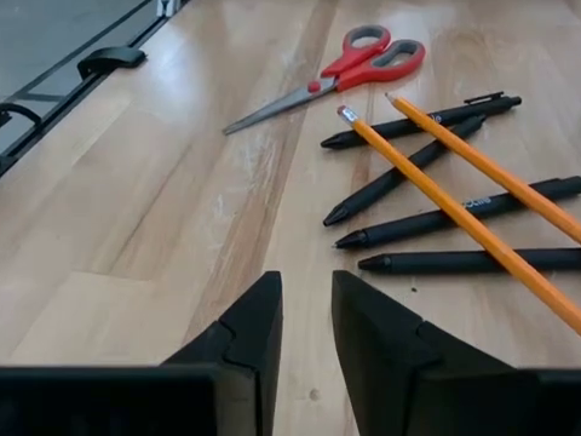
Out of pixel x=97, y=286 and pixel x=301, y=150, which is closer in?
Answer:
pixel x=97, y=286
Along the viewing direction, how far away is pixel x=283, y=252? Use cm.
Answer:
19.2 centimetres
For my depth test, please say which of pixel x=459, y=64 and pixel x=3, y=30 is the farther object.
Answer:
pixel x=3, y=30
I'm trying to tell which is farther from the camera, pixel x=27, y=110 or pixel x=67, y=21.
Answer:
pixel x=67, y=21
